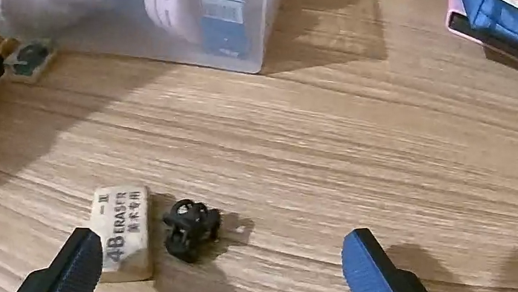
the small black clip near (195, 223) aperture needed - 2.1 cm
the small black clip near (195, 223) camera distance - 13.4 cm
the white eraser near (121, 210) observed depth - 14.2 cm
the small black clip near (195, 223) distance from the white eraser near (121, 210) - 3.1 cm
